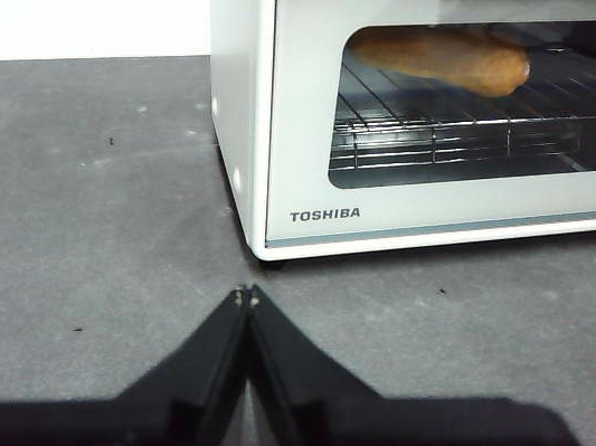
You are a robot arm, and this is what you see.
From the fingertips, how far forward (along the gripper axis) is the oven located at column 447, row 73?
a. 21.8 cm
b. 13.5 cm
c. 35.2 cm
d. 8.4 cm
a. 21.8 cm
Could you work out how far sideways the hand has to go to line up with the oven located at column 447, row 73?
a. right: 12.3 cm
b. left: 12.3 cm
a. right: 12.3 cm
